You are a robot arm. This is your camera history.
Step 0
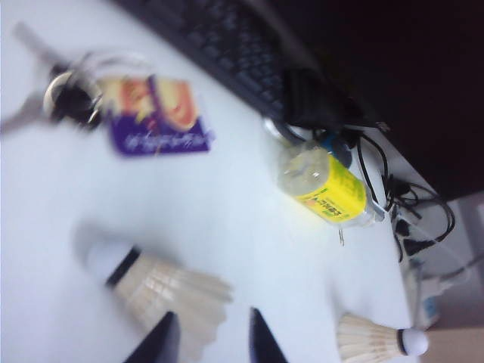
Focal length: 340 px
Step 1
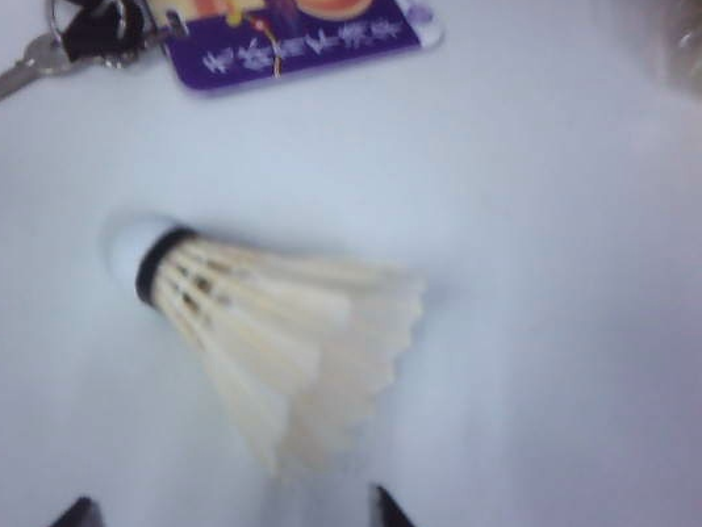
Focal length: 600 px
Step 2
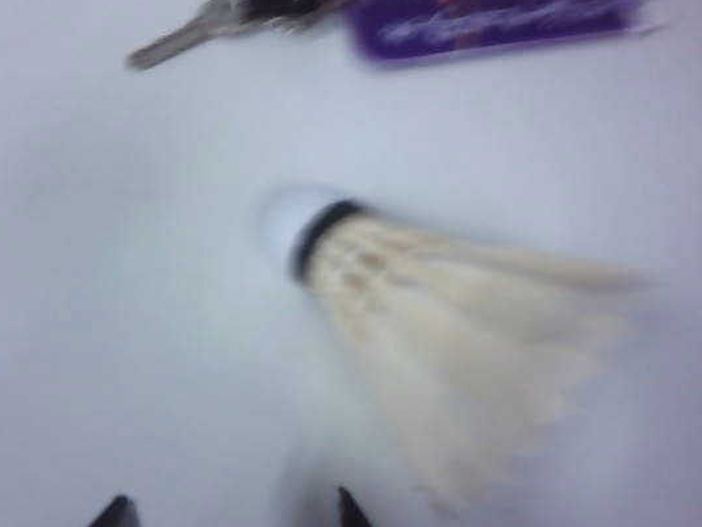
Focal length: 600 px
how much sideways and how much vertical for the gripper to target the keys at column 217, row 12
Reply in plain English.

1.8 centimetres left and 5.7 centimetres up in the tool frame.

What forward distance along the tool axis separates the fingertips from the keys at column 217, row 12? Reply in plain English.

Roughly 16.1 centimetres ahead of the tips.

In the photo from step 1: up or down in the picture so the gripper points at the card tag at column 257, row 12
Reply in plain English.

Camera frame says up.

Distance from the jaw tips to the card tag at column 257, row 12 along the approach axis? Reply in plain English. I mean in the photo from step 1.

About 18.8 centimetres, forward only.

